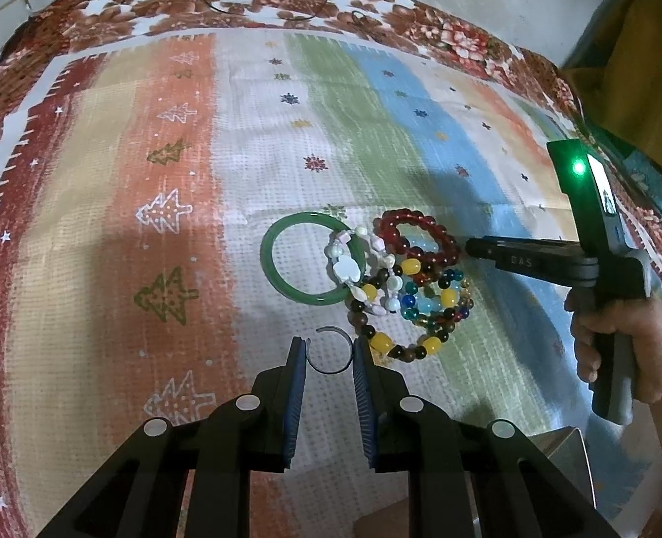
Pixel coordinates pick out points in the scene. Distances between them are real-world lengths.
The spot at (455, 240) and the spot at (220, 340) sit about 21.8cm from each other.
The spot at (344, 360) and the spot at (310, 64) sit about 40.4cm from each other.
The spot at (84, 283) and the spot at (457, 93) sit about 63.4cm from each other.
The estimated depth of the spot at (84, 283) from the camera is 15.7cm.
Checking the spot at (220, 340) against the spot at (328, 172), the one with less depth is the spot at (220, 340).
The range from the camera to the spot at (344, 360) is 18.7cm.
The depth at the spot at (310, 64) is 37.2cm.
